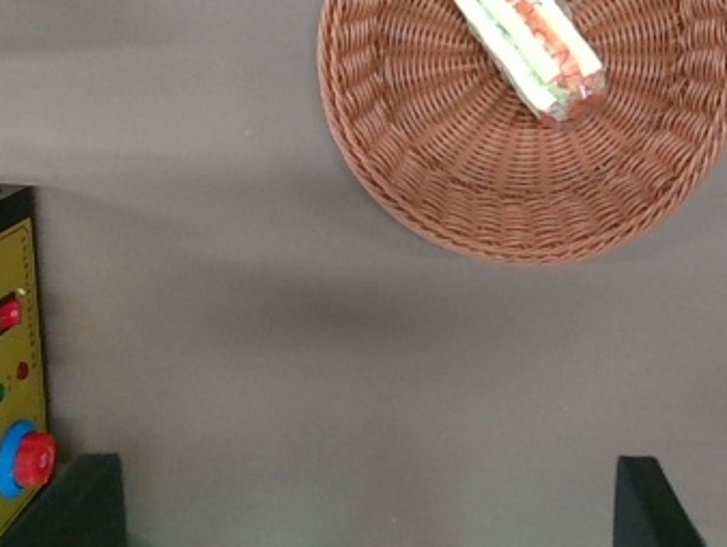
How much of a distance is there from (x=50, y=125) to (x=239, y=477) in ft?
1.087

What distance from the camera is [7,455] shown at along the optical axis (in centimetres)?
66.2

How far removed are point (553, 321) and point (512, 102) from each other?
7.19 inches

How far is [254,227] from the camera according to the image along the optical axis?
670 millimetres

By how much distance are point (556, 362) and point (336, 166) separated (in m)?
0.238

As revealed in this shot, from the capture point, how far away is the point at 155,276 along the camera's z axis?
27.32 inches

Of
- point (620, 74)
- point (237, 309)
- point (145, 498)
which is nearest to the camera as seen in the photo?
point (620, 74)

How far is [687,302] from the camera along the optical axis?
0.648m

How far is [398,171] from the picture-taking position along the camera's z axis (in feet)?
1.990

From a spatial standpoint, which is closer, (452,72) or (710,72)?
(710,72)

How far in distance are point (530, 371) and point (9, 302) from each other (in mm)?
406

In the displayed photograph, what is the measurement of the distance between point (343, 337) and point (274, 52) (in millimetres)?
233

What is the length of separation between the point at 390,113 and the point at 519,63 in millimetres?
138

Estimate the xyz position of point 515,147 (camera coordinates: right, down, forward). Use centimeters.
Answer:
(11.4, -9.4, 61.1)

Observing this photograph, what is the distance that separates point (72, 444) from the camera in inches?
29.78

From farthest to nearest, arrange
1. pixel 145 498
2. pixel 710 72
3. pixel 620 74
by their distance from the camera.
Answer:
pixel 145 498
pixel 620 74
pixel 710 72

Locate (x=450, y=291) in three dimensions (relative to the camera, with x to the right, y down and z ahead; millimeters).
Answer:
(71, 14, 669)

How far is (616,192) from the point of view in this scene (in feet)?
1.964

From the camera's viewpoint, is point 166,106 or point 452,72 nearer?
point 452,72

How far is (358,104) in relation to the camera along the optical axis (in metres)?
0.589

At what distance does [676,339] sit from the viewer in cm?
66.0

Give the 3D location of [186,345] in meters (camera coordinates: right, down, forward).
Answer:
(-0.145, 0.058, 0.712)

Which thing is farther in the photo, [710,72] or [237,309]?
[237,309]
